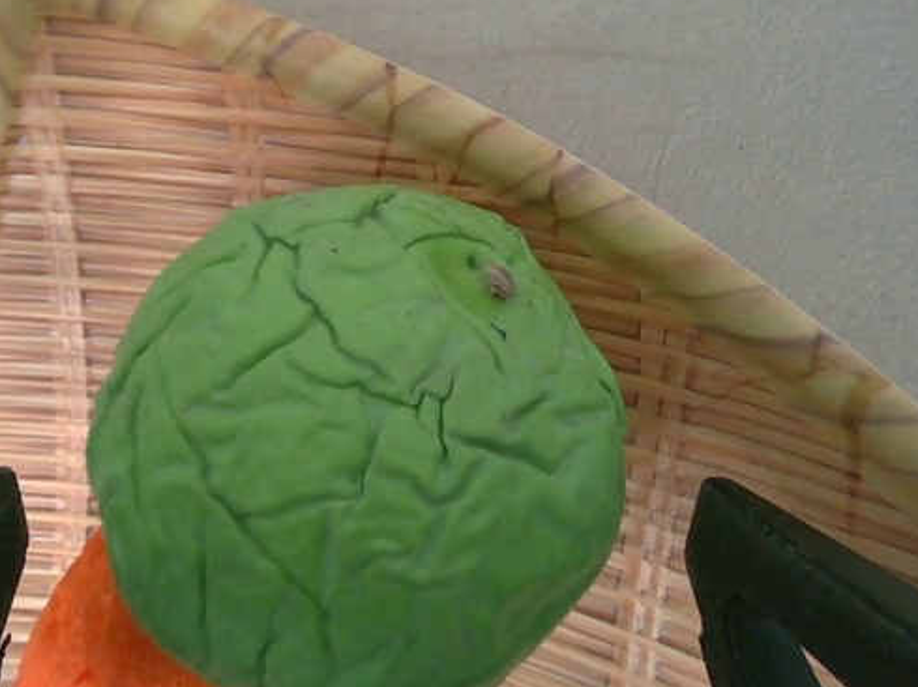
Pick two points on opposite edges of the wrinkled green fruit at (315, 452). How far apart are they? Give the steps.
True size: about 5.9 cm
Endpoints: (88, 452), (622, 452)
Size in pixels = 622 - 88 = 534 px
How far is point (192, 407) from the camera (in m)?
0.077
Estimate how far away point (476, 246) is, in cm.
9.2
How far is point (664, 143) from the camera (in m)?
0.136
